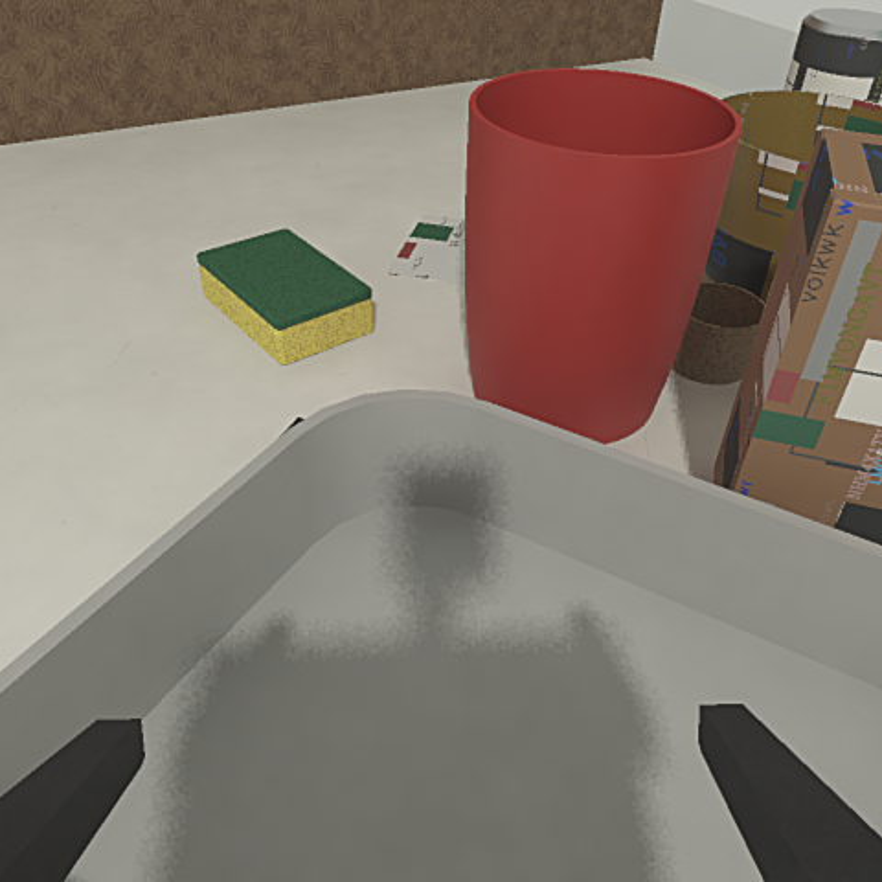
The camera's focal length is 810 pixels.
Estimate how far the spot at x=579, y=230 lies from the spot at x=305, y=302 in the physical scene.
6 in
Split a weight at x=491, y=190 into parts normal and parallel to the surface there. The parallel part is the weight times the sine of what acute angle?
89°
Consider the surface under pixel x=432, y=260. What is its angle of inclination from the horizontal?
0°
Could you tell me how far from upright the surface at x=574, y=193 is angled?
0°
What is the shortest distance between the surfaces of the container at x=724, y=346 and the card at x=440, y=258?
5 in
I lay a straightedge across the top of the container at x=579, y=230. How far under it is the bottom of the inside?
5 in
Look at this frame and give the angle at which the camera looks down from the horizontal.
40°
